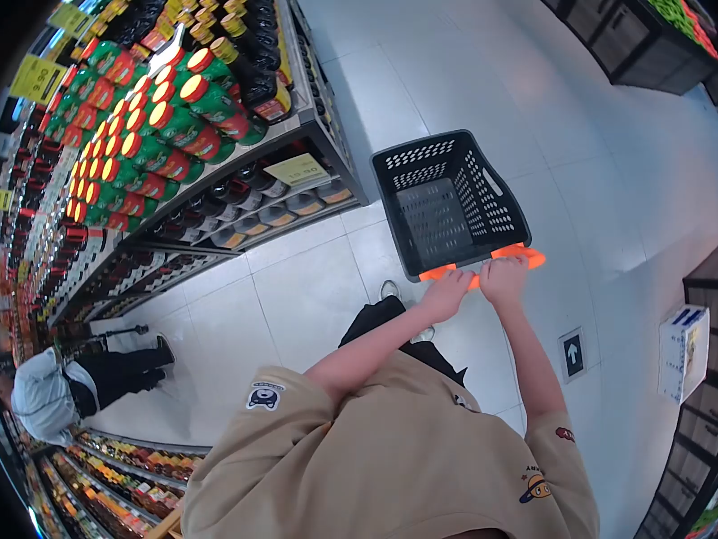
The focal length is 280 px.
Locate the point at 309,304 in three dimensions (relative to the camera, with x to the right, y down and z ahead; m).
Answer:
(-0.267, 0.186, 1.475)

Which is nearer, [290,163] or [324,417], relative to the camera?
[324,417]

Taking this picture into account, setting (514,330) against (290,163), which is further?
(290,163)

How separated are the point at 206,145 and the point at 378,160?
0.577 meters

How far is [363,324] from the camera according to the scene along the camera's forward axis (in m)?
0.812

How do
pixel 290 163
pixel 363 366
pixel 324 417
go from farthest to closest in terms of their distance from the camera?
pixel 290 163 > pixel 363 366 > pixel 324 417

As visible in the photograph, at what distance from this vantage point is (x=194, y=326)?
1691 mm

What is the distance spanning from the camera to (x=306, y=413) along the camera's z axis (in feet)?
0.865

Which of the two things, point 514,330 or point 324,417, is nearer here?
point 324,417

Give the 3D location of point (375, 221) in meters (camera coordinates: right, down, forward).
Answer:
(0.085, -0.251, 1.426)

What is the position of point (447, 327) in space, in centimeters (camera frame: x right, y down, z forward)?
(44.1, 29.0, 130.3)

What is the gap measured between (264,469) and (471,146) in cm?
103.1

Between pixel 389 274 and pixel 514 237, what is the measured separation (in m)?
0.714

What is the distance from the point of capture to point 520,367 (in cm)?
37.8

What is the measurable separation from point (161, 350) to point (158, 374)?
0.873ft

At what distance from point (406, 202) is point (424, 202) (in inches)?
3.53

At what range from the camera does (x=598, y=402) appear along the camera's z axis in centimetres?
114.0

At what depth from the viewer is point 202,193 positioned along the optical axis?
77.4 cm

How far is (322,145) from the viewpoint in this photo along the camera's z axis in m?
0.698

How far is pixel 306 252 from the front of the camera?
1.507 m

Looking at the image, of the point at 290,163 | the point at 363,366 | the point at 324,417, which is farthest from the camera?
the point at 290,163

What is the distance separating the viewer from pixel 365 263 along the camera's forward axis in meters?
1.414

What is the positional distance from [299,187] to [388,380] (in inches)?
29.86
